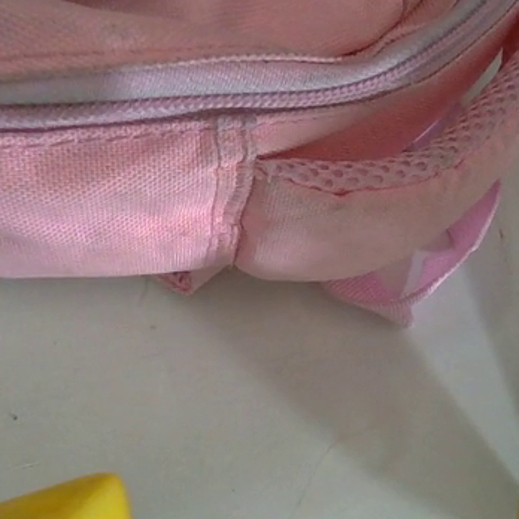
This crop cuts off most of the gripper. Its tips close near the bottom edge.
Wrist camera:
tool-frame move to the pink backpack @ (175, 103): 0.025 m left, 0.056 m up, 0.032 m forward.
